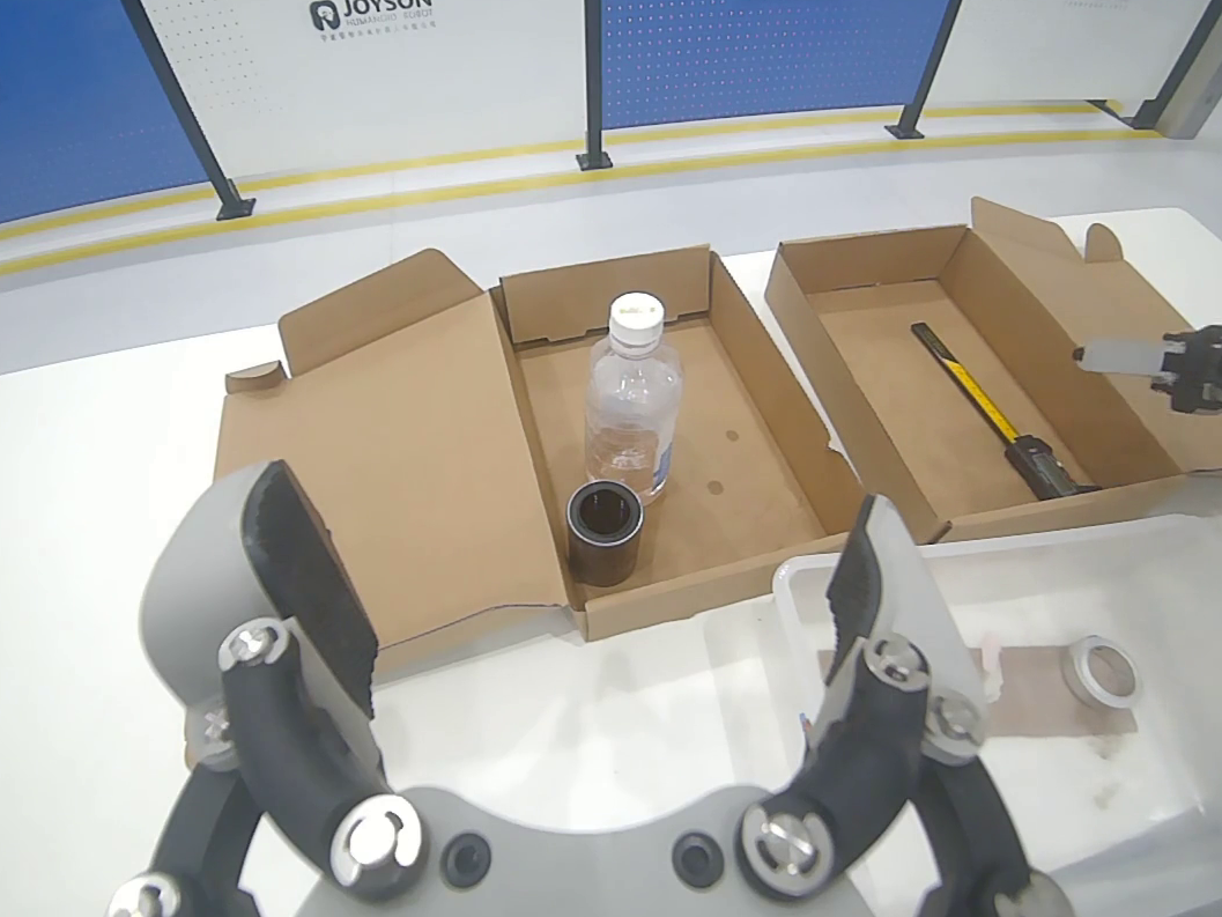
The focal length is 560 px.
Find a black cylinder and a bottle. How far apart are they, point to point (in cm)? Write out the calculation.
Black cylinder: pixel (606, 515), depth ≈ 38.2 cm
Bottle: pixel (636, 379), depth ≈ 33.2 cm
Difference in the image plane ≈ 8.6 cm
Depth difference = 38.2 - 33.2 = 5.0 cm
Distance = √(difference in the image plane² + depth difference²) = √(8.6² + 5.0²) = 9.9 cm
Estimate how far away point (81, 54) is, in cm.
169.6
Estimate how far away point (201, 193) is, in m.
2.197
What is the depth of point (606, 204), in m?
2.158
